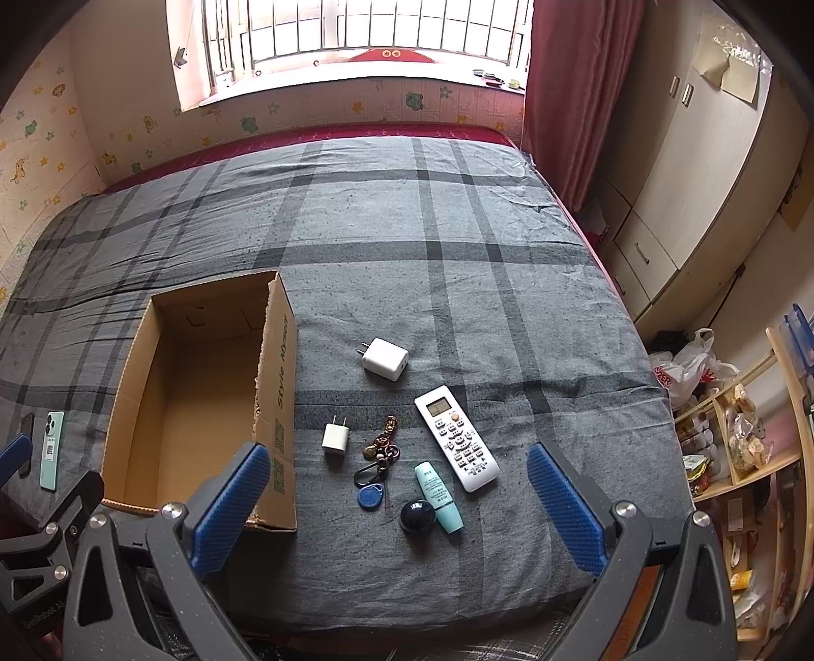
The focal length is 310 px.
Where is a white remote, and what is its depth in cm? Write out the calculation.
Pixel: (464, 448)
Opposite edges: (441, 447), (474, 427)
Size in the image = √((474 − 441)² + (447 − 427)²) = 39 px
Physical size ≈ 4.6 cm
Depth = focal length × physical size ÷ size in the image = 310 × 4.6 ÷ 39 = 36.6 cm
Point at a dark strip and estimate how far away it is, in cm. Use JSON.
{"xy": [360, 251], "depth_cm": 54.5}
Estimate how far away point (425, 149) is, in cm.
76.5
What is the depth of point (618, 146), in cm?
89.2
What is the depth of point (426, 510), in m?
0.292
